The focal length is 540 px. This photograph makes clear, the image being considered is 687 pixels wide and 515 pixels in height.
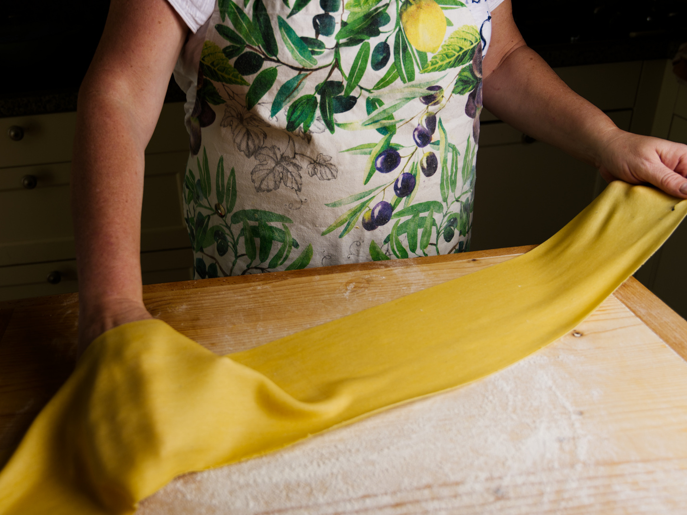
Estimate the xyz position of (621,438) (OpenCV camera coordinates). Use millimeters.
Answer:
(209, 136, 405)

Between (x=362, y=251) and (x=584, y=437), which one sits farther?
(x=362, y=251)

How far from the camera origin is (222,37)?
0.64 metres

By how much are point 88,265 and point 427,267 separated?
360 mm

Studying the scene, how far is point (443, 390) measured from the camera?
46 centimetres

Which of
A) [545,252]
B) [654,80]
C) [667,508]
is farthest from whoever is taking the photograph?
[654,80]

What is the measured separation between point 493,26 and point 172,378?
2.35 ft

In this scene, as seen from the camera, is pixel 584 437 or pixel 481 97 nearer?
pixel 584 437

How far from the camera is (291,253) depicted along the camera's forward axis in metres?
0.73

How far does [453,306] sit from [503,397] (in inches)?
5.1

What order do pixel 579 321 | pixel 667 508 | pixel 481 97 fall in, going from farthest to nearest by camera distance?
pixel 481 97 > pixel 579 321 > pixel 667 508

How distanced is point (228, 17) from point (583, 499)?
59 centimetres

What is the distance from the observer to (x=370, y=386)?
0.46 m

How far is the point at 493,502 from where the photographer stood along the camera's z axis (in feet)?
1.19

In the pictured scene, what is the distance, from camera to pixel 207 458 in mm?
396

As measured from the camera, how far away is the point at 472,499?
37 centimetres

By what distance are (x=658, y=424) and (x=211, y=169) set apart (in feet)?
1.89

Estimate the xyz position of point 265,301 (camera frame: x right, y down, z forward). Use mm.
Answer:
(-83, 47, 587)

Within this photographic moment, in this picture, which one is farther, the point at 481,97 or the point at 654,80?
the point at 654,80

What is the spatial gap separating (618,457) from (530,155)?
1.37 metres

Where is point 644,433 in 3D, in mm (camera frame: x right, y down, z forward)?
(227, 133, 407)

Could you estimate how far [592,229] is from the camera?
655mm

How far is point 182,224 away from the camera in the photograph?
160 centimetres
